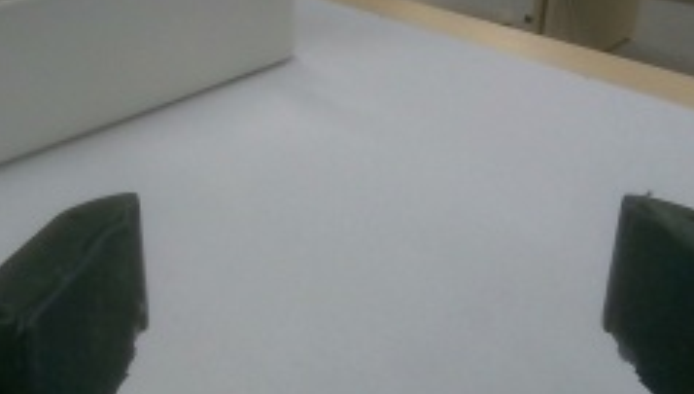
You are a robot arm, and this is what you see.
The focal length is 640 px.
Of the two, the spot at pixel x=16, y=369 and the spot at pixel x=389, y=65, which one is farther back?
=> The spot at pixel x=389, y=65.
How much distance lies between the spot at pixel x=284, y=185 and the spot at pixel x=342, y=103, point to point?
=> 3.8in.
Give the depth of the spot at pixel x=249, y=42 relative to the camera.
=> 17.7in.
